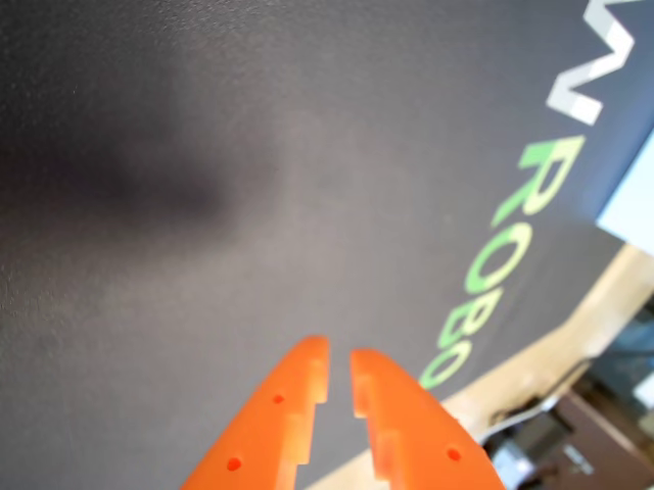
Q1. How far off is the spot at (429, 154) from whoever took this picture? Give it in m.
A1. It's about 0.140 m away.

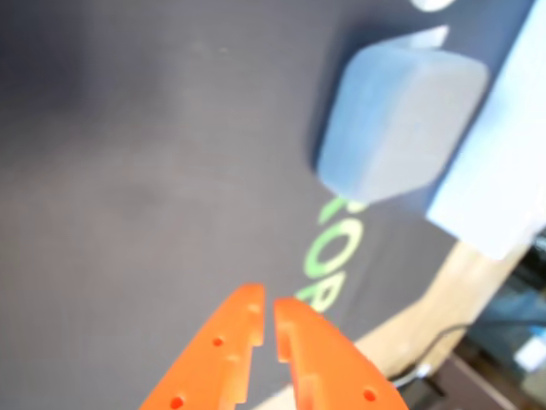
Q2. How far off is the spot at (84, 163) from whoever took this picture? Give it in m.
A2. It's about 0.107 m away.

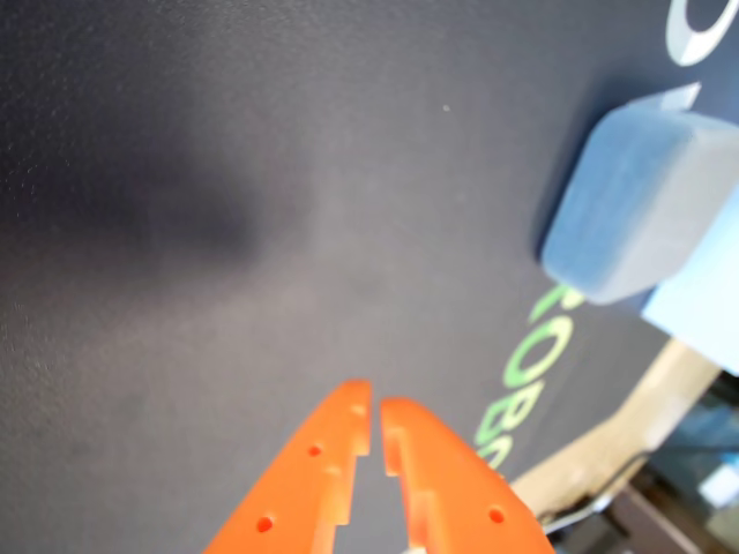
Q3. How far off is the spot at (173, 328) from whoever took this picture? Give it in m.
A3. It's about 0.106 m away.

